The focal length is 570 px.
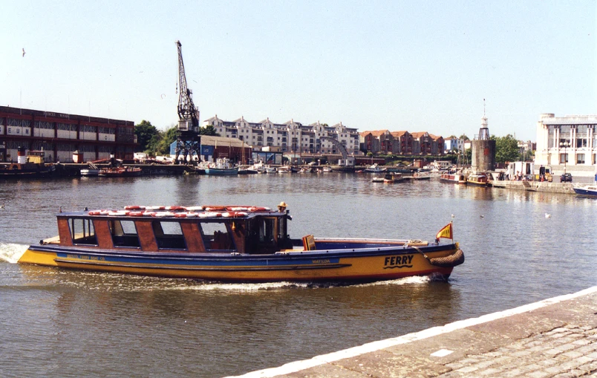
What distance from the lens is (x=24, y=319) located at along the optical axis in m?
15.4

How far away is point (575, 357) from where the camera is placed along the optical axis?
378 inches

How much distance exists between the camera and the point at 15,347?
13.2m

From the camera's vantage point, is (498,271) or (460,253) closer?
(460,253)

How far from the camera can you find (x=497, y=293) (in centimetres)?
1853

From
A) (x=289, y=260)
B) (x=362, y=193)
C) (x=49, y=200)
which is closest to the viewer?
(x=289, y=260)

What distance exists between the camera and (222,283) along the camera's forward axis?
1856cm

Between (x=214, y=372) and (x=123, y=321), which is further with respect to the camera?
(x=123, y=321)

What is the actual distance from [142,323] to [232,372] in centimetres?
427

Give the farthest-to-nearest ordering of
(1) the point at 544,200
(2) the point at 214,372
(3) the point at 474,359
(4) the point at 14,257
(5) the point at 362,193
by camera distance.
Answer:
(5) the point at 362,193, (1) the point at 544,200, (4) the point at 14,257, (2) the point at 214,372, (3) the point at 474,359

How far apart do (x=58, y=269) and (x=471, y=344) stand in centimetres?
1556

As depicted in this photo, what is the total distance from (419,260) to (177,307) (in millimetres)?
7710

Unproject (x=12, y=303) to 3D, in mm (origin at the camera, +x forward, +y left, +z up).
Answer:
(16859, 8424, -3374)

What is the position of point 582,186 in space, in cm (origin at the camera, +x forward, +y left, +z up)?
(6781, -3371, 26)

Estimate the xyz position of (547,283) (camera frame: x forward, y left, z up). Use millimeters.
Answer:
(20266, -8836, -3345)

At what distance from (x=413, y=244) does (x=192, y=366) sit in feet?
29.5

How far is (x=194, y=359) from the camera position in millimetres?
12547

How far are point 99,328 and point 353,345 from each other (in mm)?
6536

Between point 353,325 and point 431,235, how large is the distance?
1784 centimetres

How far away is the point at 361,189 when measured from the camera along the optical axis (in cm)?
7800

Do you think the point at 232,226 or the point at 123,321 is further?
the point at 232,226

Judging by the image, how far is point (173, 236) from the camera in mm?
19375

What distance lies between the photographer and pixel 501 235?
106 feet
